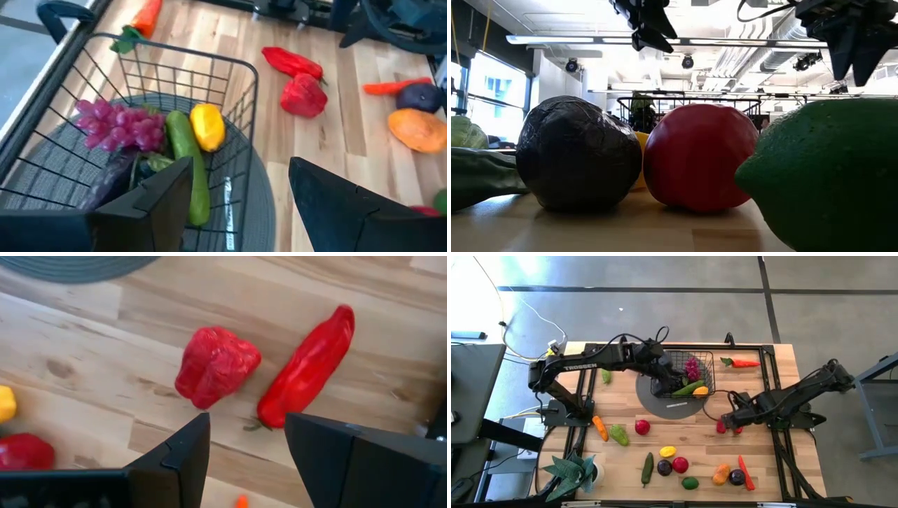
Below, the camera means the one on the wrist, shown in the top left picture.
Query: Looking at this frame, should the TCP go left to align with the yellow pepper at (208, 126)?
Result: yes
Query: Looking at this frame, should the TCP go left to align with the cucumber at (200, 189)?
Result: yes
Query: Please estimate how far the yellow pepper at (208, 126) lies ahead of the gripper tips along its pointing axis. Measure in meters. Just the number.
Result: 0.208
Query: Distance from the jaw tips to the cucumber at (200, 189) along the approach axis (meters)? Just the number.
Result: 0.152
